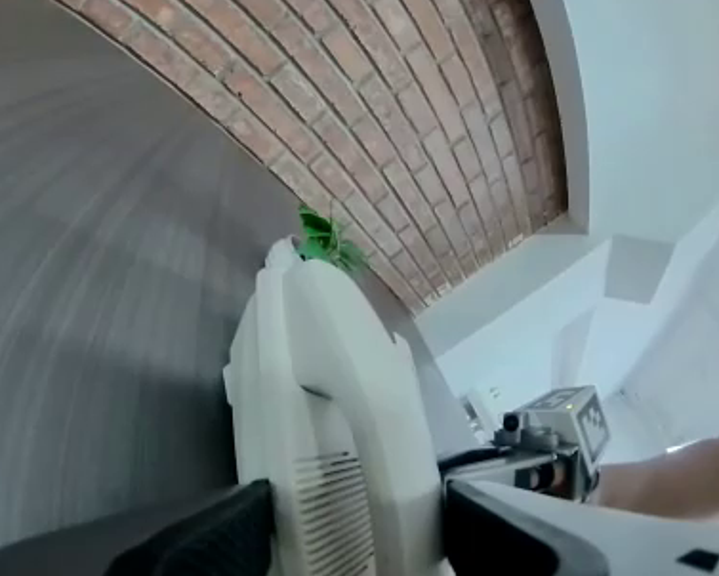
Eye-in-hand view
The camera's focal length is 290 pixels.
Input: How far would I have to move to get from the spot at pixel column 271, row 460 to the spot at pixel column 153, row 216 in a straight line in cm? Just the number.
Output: 20.0
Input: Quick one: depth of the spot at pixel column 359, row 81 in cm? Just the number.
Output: 53.0
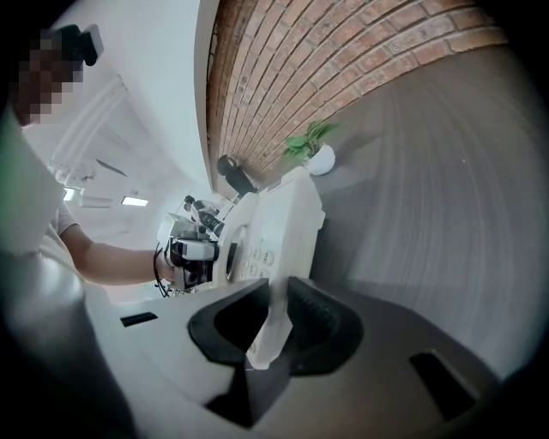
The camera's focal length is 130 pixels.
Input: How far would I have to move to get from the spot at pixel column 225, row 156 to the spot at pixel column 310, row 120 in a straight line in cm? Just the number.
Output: 95.2
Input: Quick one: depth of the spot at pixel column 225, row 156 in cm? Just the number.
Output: 118.2
